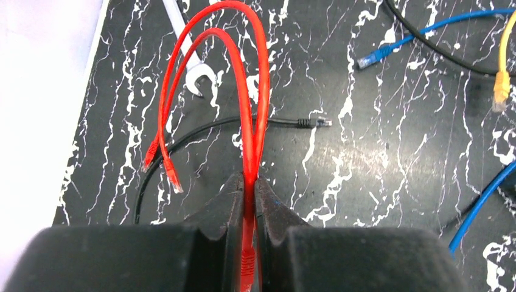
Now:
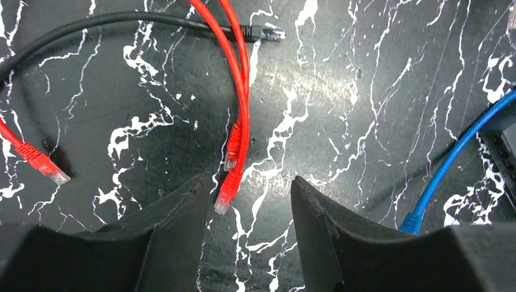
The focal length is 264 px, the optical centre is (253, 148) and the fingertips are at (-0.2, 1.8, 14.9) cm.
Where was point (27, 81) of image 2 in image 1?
[177, 156]
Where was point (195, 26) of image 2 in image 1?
[274, 121]
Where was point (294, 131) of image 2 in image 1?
[342, 186]
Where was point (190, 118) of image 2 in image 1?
[271, 177]
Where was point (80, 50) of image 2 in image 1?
[208, 138]
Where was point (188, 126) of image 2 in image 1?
[269, 183]
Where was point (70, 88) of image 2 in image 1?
[200, 159]
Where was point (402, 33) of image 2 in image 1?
[416, 117]
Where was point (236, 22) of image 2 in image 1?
[300, 118]
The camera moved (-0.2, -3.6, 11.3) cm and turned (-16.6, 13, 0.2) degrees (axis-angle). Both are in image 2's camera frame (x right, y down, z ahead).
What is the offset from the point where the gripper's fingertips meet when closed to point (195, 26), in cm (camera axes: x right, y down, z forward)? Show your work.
Same point in image 1: (274, 121)
Lens distortion: small, but the point shifts too little to triangulate reliably
Depth by eye ≈ 20.4 cm
Right of the camera = (x − centre x) × depth ÷ focal length = (195 − 253) × 20.4 ÷ 264 = -4.5 cm
Down from the camera = (y − centre y) × depth ÷ focal length = (26 − 148) × 20.4 ÷ 264 = -9.4 cm
From the fingertips = (right, down, depth) − fingertips = (-4.5, -9.4, 20.4) − (-0.2, 1.8, 14.9) = (-4.3, -11.2, 5.5) cm
Between the fingers? no
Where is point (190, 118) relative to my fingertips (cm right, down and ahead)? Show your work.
Same point in image 1: (271, 177)
Lens distortion: small
Corrected for the turn = (271, 177) rotated by (16.6, -13, -0.2) degrees = (210, 99)
Disparity in x = 210 − 190 = 20 px
Pixels from centre = 210 − 253 = -43 px
Depth = (focal length × move right − pixels from centre × move ahead) ÷ disparity = (264 × (-0.2) − (-43) × 11.3) ÷ 20 = (-52.8 − (-485.9)) ÷ 20 = 433.1 ÷ 20 = 21.7 cm
Right of the camera = (x − centre x) × depth ÷ focal length = (190 − 253) × 21.7 ÷ 264 = -5.2 cm
Down from the camera = (y − centre y) × depth ÷ focal length = (118 − 148) × 21.7 ÷ 264 = -2.5 cm
From the fingertips = (right, down, depth) − fingertips = (-5.2, -2.5, 21.7) − (-0.2, 1.8, 14.9) = (-5.0, -4.3, 6.8) cm
Between the fingers? no
